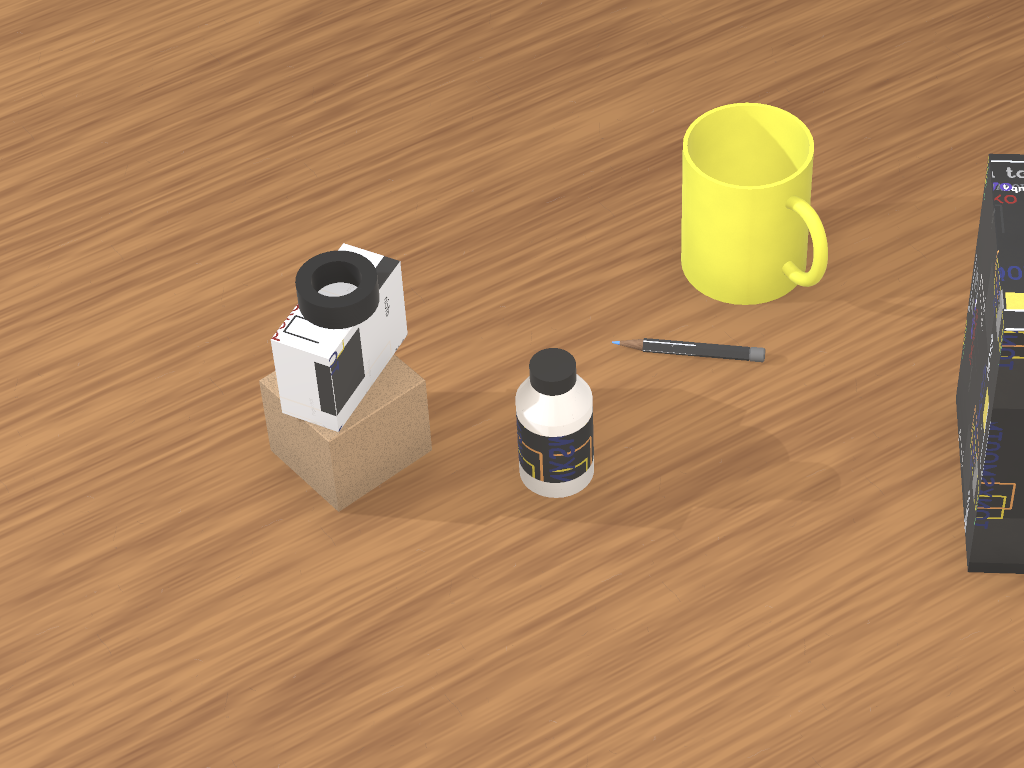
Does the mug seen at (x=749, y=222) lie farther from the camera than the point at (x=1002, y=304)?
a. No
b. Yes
b
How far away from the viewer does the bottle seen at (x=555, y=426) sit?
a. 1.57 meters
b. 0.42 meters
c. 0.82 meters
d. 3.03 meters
a
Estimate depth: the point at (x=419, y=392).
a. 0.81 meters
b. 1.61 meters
b
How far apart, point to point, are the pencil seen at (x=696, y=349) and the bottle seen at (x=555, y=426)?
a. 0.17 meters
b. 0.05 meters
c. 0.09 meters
a
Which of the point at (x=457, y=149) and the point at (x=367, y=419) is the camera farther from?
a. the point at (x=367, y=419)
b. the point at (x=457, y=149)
b
